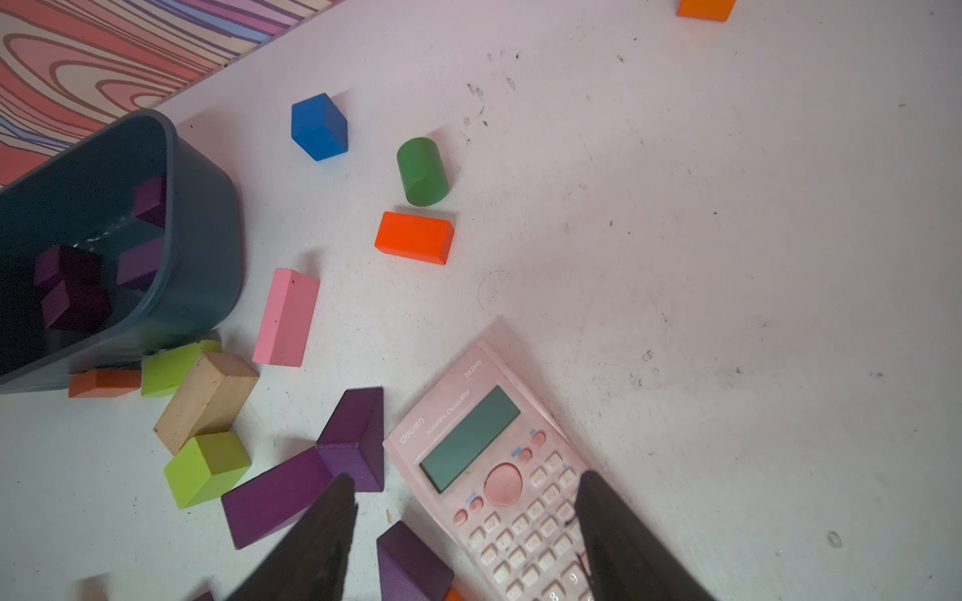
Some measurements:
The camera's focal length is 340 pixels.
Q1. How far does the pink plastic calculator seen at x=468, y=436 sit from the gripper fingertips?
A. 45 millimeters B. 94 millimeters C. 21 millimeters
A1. B. 94 millimeters

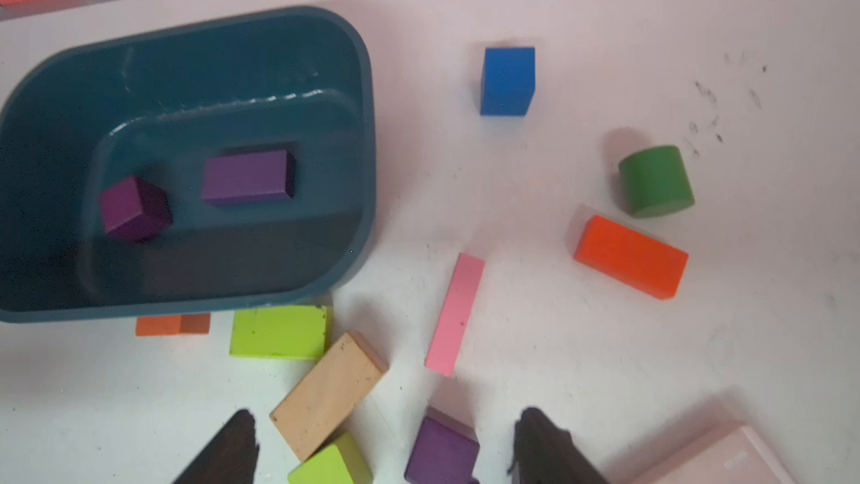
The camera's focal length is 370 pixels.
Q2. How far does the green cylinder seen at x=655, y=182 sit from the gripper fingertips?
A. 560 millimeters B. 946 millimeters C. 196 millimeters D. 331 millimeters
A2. C. 196 millimeters

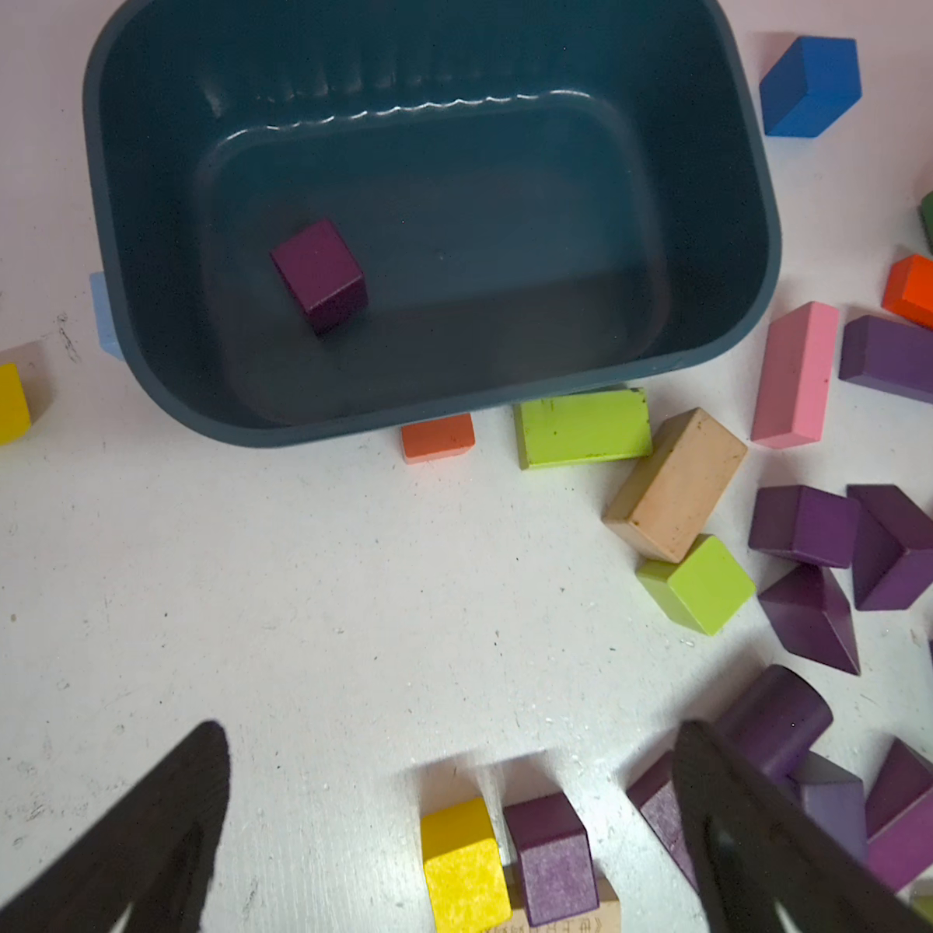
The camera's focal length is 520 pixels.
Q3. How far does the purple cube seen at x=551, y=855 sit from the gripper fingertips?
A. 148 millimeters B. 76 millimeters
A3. A. 148 millimeters

